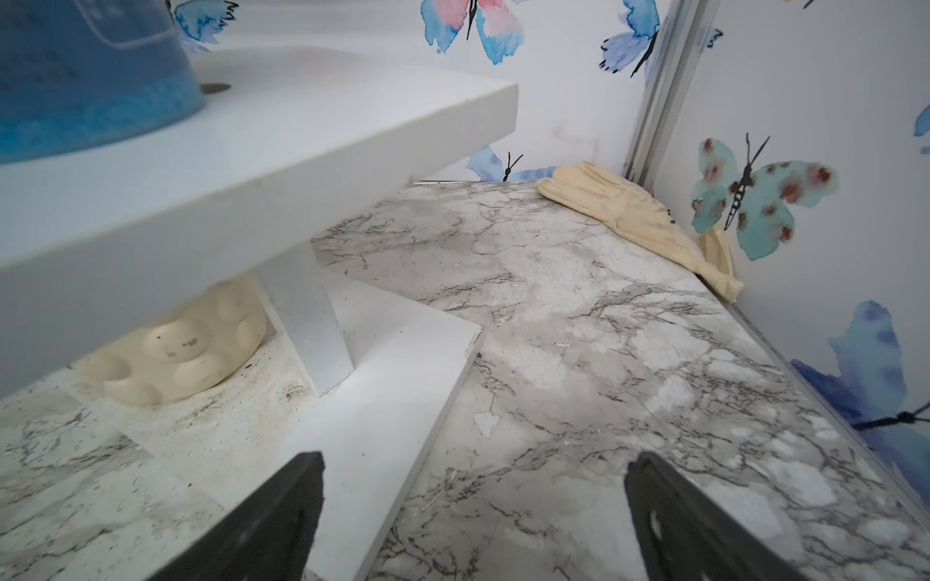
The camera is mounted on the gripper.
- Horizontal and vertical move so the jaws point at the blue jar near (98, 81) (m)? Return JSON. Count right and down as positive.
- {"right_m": -0.073, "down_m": -0.093}
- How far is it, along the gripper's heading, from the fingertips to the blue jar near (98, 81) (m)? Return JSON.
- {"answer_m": 0.011}
